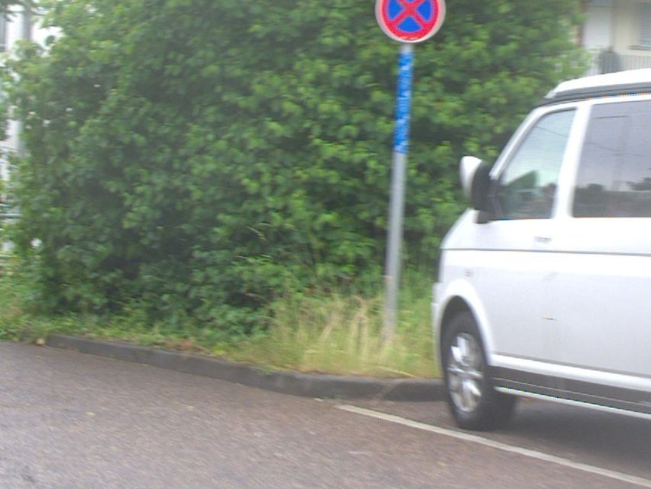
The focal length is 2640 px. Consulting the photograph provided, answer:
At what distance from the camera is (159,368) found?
768 inches

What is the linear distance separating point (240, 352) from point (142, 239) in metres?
2.89

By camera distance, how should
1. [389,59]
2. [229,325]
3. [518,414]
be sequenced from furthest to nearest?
[229,325], [389,59], [518,414]

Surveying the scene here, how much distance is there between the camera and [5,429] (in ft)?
51.3

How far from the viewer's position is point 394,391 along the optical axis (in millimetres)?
16409

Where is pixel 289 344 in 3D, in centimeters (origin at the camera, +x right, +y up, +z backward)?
(-25, -68, -1805)

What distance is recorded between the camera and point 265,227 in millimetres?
18738

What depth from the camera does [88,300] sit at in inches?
874

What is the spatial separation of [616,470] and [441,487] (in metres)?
1.08

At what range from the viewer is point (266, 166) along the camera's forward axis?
18.5m

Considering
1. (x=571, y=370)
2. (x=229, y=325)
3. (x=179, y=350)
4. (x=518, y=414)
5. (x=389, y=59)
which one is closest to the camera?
(x=571, y=370)

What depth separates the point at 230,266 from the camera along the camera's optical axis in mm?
19584

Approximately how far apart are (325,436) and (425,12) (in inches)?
125

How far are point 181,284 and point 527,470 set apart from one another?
7.99 m

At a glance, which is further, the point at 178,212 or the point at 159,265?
the point at 159,265

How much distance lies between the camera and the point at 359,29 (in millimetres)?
17725

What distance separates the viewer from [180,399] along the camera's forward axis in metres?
17.0

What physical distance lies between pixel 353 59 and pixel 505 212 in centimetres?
379

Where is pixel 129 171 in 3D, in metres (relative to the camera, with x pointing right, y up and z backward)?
(-1.55, 0.57, -20.91)

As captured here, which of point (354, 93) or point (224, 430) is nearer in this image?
point (224, 430)

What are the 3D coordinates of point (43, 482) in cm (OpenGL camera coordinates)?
(-142, -119, -1332)

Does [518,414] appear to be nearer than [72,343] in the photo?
Yes

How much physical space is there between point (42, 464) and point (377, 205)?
4.70 metres
